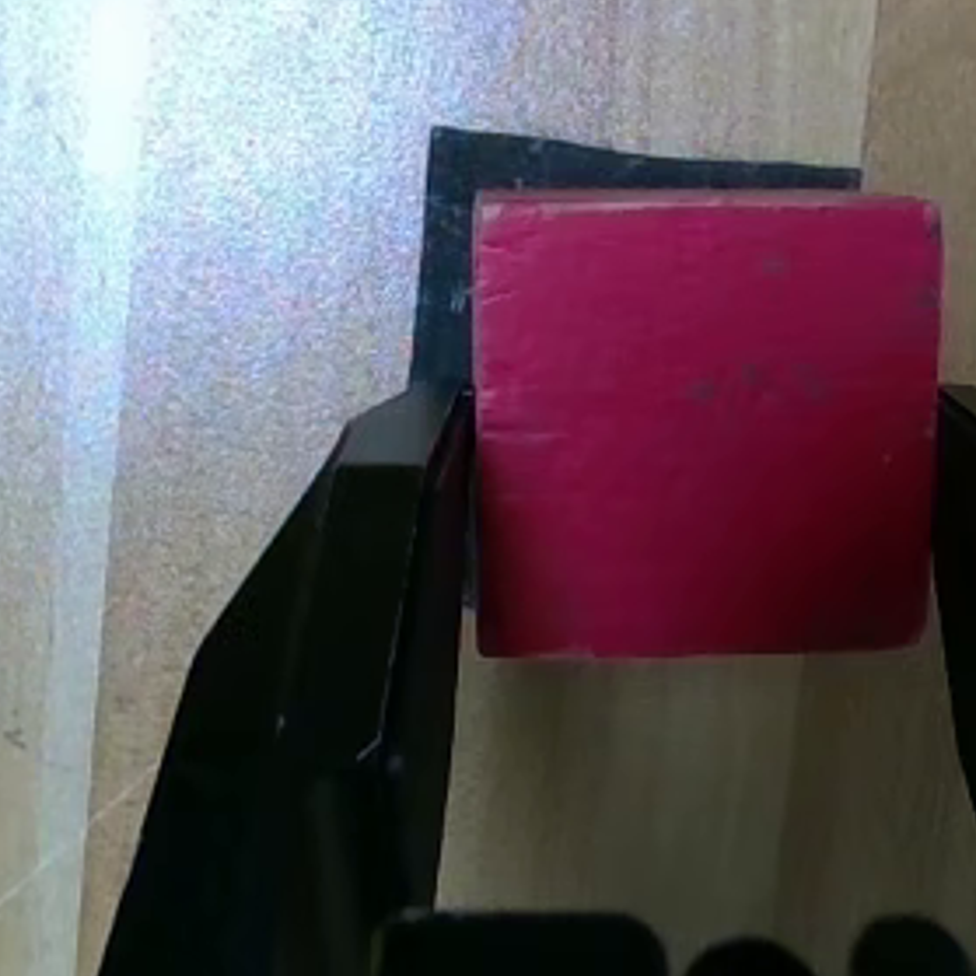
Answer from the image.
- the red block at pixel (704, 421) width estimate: 38 mm
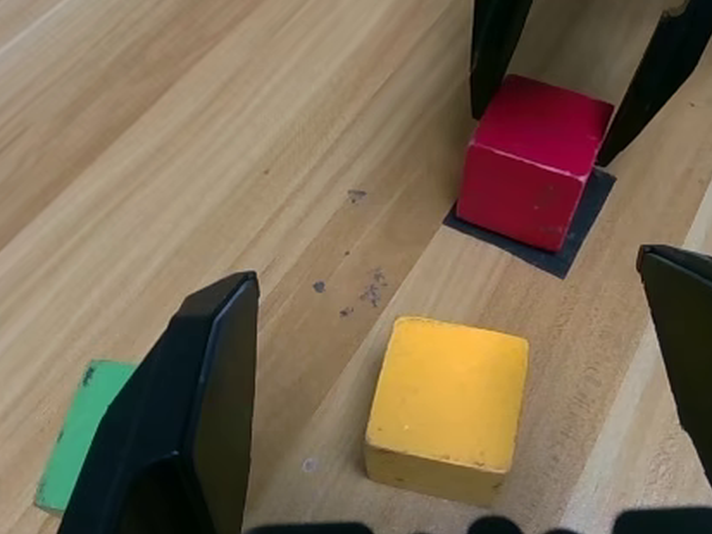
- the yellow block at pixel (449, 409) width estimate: 39 mm
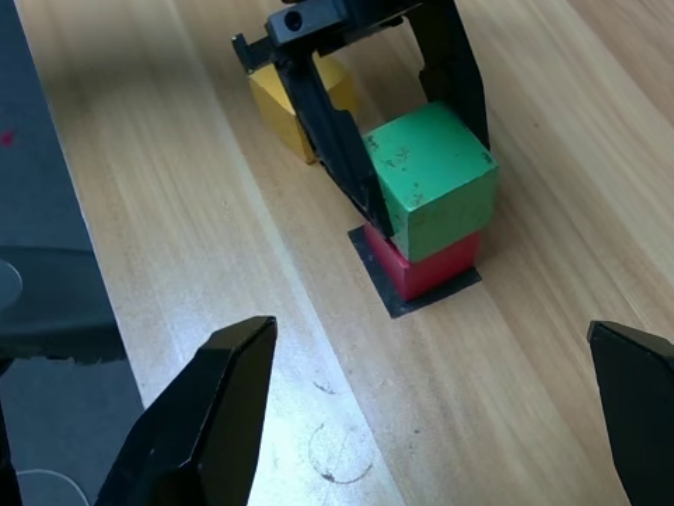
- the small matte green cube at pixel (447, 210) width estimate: 43 mm
